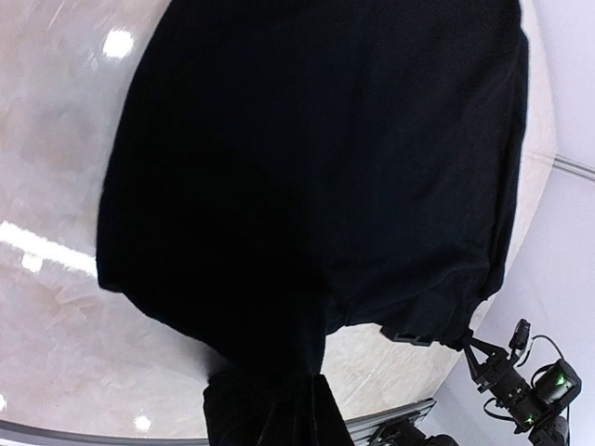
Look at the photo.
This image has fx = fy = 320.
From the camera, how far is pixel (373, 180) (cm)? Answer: Around 24.3 cm.
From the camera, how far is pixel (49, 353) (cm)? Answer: Around 14.2 cm.
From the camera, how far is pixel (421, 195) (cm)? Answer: Around 28.8 cm.
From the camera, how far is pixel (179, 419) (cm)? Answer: Around 21.9 cm.
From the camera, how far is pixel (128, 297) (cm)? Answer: Around 15.9 cm.
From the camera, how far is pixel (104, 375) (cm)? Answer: Around 16.8 cm.
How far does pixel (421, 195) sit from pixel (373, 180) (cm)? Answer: Around 7.4 cm.
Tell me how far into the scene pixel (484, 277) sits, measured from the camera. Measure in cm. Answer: Around 47.6 cm.
